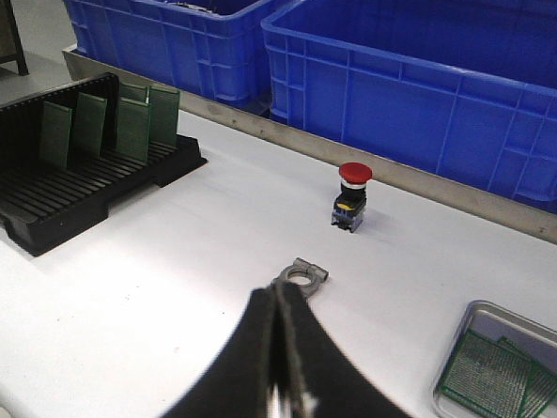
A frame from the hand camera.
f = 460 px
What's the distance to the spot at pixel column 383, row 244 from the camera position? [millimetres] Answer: Roughly 540 mm.
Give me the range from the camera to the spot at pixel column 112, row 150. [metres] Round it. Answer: Roughly 0.62 m.
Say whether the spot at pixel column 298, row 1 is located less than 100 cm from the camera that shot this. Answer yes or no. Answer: Yes.
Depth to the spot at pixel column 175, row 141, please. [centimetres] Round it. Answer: Roughly 63 cm.
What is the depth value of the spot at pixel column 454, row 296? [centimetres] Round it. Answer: Roughly 48 cm.
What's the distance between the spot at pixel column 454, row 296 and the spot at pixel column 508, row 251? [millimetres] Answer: Roughly 114 mm.
